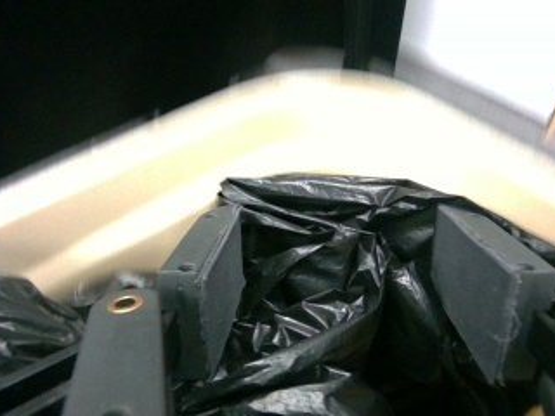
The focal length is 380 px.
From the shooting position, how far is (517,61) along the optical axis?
1.338m

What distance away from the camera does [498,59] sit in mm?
1395

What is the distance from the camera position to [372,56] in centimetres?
154.0

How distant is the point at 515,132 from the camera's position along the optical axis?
140.1 centimetres

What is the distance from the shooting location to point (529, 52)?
128.4 cm

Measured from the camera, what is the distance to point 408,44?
5.650 feet

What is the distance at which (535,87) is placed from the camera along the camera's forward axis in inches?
52.52

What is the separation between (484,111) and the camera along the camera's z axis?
59.13 inches

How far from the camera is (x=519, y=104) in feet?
4.653
